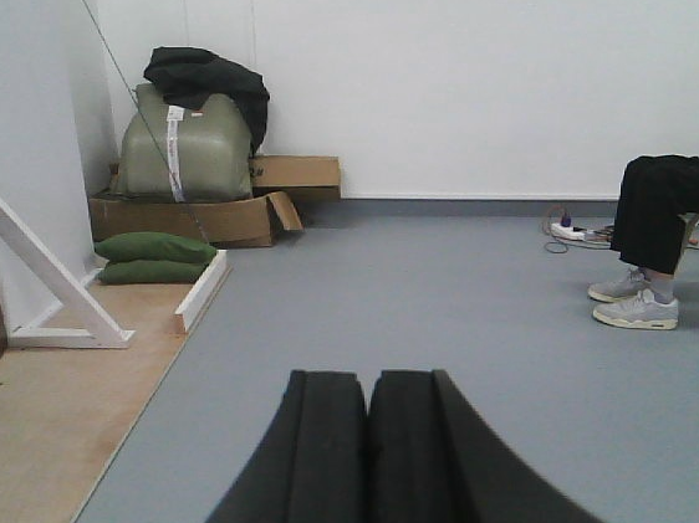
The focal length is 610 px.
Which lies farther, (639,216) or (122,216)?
(122,216)

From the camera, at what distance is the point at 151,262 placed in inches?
98.09

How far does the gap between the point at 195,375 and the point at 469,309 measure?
101.1 centimetres

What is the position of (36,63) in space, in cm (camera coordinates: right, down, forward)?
(-106.9, -67.9, 214.9)

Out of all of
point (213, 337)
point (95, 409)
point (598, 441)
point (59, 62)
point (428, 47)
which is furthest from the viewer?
point (428, 47)

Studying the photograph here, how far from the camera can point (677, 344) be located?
202.1cm

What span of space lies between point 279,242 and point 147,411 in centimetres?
140.9

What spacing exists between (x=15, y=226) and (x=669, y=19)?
9.920ft

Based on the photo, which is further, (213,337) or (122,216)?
(122,216)

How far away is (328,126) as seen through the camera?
3288mm

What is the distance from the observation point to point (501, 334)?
2098 mm

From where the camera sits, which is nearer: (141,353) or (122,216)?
(141,353)

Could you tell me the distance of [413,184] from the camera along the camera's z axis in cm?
337.6

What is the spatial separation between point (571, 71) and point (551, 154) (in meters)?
0.432

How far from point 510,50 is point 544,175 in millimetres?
689

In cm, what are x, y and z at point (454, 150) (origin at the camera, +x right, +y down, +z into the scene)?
(56.6, -59.7, 329.7)

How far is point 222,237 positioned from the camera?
2.913 metres

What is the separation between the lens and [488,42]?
3.097 m

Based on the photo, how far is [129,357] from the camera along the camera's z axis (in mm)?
1963

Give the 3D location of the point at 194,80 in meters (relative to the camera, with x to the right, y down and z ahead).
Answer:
(-0.730, -0.860, 2.935)

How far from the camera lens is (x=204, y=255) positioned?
8.094ft

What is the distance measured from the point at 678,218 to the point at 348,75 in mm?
1782

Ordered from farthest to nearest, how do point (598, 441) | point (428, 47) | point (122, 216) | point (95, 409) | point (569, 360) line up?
point (428, 47), point (122, 216), point (569, 360), point (95, 409), point (598, 441)
